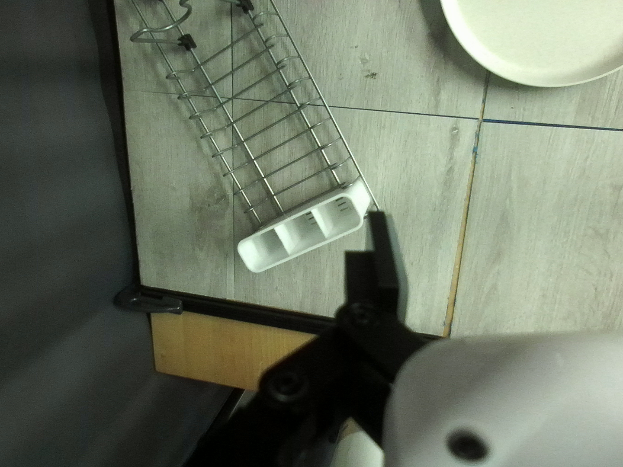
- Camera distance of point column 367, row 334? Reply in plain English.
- From the lens, point column 367, row 334 is about 3.9 inches away.
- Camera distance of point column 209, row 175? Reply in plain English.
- From the lens, point column 209, row 175 is about 25.6 inches away.
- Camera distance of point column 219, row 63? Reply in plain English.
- From the lens, point column 219, row 63 is about 23.3 inches away.
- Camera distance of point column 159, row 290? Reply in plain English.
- From the lens, point column 159, row 290 is about 28.9 inches away.
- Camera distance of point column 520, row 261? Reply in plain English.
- From the lens, point column 520, row 261 is about 22.8 inches away.
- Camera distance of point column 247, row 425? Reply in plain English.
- From the lens, point column 247, row 425 is about 3.6 inches away.
